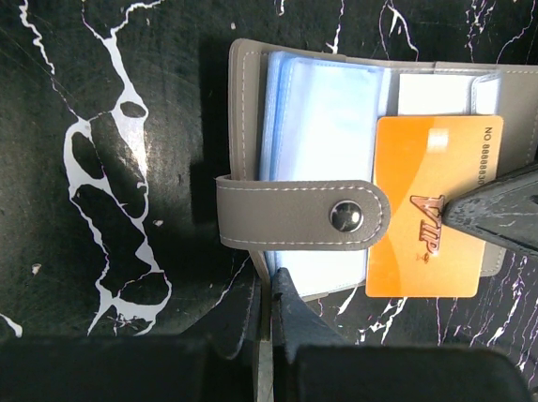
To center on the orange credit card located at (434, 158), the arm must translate right.
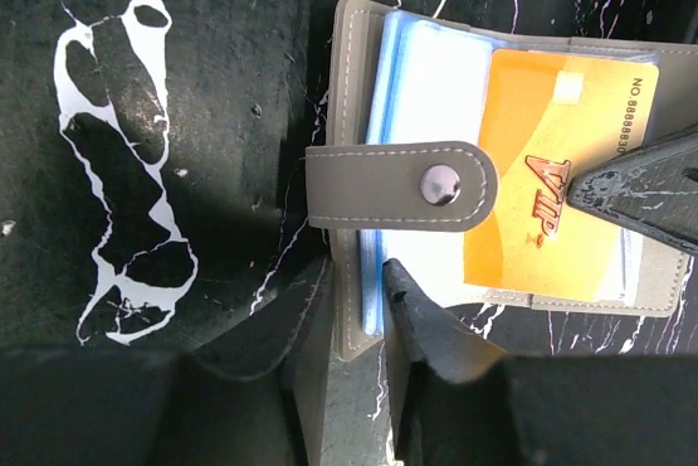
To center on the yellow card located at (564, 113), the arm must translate right.
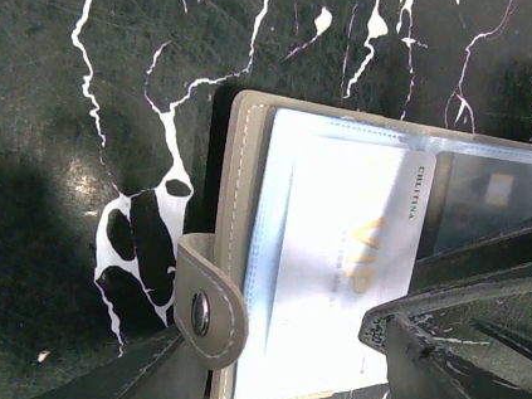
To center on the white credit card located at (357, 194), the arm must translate right.
